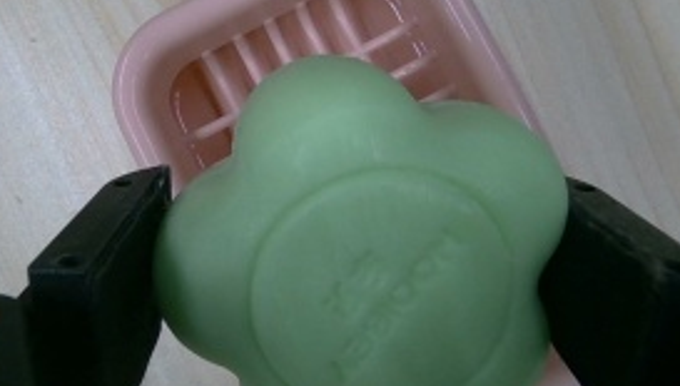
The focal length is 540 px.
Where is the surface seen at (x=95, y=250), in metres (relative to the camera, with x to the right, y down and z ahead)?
(-0.031, 0.007, 0.066)

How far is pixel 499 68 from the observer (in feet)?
0.415

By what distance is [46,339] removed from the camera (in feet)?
0.212

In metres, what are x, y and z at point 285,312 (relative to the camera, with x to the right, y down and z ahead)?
(-0.008, 0.016, 0.074)

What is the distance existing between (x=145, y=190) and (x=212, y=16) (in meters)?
0.056

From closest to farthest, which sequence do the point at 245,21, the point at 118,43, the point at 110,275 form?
the point at 110,275, the point at 245,21, the point at 118,43

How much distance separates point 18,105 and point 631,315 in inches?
6.16

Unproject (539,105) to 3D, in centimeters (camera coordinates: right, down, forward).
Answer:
(5.7, -2.5, 16.1)

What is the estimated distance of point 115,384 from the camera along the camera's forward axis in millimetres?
71

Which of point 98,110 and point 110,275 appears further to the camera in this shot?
point 98,110

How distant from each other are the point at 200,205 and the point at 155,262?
0.012 meters

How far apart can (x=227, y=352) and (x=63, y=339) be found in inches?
0.88

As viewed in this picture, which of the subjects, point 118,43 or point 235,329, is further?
point 118,43

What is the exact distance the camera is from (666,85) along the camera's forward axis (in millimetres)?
163

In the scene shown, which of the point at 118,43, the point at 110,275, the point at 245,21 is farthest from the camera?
the point at 118,43

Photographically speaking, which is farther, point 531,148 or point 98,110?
point 98,110

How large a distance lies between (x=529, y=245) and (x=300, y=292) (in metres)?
0.034

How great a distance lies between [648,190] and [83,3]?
0.173 metres

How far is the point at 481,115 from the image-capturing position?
8.0 centimetres

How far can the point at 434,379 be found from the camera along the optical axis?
0.080m

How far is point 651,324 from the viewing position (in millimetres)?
70

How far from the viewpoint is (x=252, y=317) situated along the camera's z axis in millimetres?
74

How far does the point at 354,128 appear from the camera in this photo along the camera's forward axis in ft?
0.230
